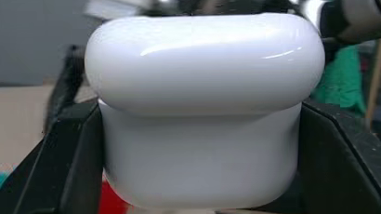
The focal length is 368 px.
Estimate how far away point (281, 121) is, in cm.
8.7
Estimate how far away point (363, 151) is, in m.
0.07
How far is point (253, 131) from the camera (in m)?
0.09
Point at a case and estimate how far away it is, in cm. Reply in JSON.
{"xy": [204, 108], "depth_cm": 8.0}
